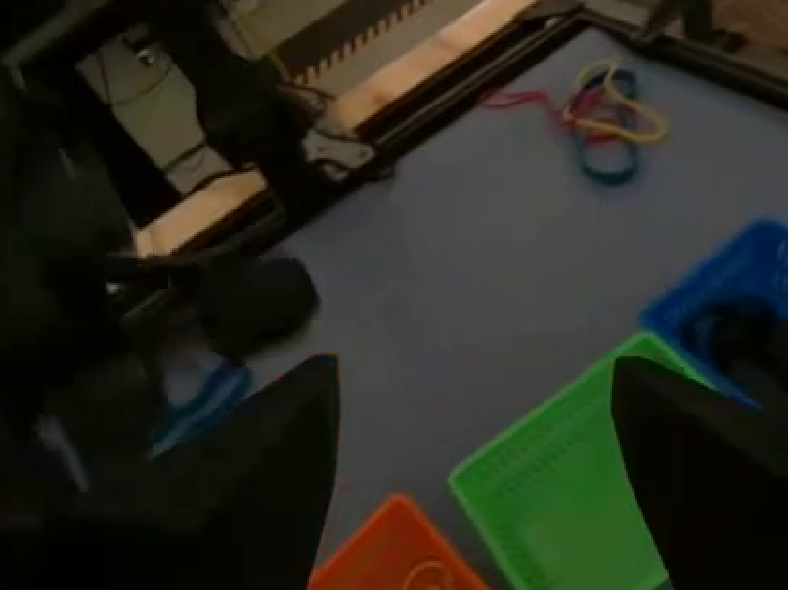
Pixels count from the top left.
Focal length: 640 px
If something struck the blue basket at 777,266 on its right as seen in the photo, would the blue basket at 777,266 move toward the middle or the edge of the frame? The middle.
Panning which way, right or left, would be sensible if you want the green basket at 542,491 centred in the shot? Right.
